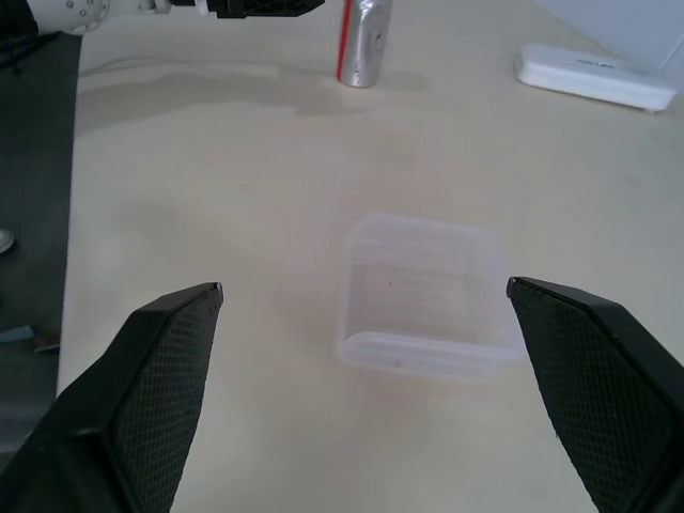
From the surface at (156, 404) to the surface at (76, 280) it is 28 cm.
The distance separating the surface at (620, 401) and the surface at (539, 300) is roughly 3 cm.
The distance from the surface at (410, 288) to the surface at (605, 449) is 26 cm.
Relative to the camera, the surface at (76, 280) sits at a depth of 30 cm.
Between the surface at (620, 401) and the surface at (410, 288), the one lying at greater depth is the surface at (410, 288).
The camera sees the surface at (539, 300) at a depth of 9 cm.
The surface at (156, 404) sits 7 cm from the camera.
